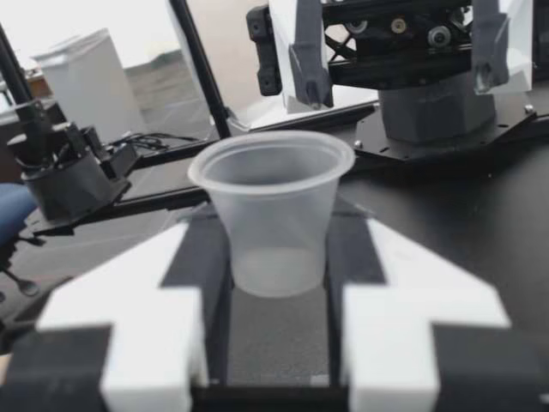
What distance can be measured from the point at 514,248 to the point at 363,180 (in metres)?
0.218

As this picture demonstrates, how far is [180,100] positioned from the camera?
14.782 feet

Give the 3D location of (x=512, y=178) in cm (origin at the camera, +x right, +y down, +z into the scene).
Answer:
(23.5, -3.5, 53.3)

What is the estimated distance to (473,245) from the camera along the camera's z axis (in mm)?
457

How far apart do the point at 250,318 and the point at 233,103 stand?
496 millimetres

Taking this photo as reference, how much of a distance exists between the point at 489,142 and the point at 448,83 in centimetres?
7.3

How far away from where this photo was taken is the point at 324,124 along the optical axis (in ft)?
2.648

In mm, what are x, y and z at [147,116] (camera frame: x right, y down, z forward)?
(-990, -780, 4368)

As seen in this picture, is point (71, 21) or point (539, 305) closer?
point (539, 305)

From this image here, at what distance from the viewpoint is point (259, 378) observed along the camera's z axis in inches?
15.49

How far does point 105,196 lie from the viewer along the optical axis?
78.9 centimetres

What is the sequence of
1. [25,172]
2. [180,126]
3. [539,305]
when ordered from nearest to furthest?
[539,305], [25,172], [180,126]

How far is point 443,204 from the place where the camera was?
1.736 feet

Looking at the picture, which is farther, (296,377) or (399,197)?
(399,197)

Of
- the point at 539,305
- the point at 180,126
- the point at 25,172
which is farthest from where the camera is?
the point at 180,126

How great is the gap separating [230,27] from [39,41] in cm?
349.9

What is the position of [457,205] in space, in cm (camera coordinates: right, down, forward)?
(17.6, -0.8, 51.9)

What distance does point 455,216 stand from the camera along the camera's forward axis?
1.657ft

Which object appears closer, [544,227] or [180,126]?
[544,227]

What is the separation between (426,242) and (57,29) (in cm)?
398.9

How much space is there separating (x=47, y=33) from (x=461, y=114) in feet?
12.771

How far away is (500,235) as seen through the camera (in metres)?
0.459

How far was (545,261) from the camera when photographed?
16.29 inches
